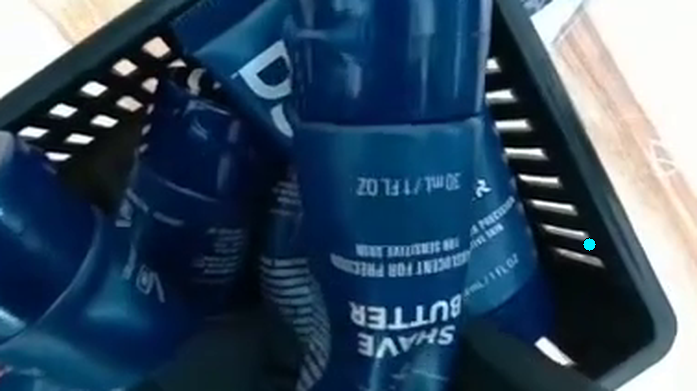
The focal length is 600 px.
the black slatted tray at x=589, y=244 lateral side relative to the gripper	right
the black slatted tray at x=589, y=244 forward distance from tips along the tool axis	14 millimeters
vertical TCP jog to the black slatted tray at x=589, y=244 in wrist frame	11 millimeters up
